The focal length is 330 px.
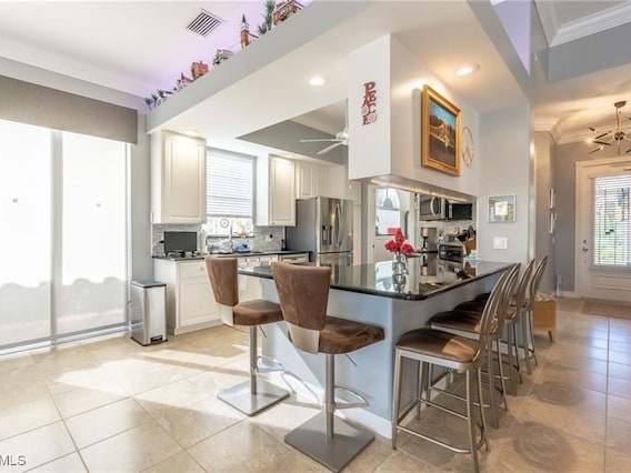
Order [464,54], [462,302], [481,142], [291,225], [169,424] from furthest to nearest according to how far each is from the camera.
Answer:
1. [291,225]
2. [481,142]
3. [462,302]
4. [464,54]
5. [169,424]

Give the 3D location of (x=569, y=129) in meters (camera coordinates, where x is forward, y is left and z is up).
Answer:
(5.59, -4.20, 1.78)

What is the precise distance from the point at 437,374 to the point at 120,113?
435cm

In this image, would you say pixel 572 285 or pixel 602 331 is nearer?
pixel 602 331

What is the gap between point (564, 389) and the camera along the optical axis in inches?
102

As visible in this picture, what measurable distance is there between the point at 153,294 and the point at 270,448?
2.40 m

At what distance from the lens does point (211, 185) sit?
4.86 meters

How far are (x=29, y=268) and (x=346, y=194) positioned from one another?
4.85 meters

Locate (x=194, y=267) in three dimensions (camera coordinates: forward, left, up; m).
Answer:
(4.00, 1.50, -0.38)

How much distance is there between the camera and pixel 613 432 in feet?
6.72

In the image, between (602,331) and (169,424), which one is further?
(602,331)

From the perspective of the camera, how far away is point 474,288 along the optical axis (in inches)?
129

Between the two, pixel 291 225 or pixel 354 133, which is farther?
pixel 291 225

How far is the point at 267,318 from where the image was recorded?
87.5 inches

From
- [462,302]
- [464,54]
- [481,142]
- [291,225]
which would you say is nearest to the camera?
[464,54]

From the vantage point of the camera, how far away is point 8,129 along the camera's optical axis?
3195 millimetres

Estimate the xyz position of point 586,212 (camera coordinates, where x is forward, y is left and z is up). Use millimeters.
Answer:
(5956, -4769, 423)

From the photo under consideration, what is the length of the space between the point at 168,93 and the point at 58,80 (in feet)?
3.63

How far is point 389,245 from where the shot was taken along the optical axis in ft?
8.62

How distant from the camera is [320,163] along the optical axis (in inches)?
239

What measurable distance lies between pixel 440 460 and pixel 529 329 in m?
1.97

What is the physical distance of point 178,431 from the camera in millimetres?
1973

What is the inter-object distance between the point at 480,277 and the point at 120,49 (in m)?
4.03
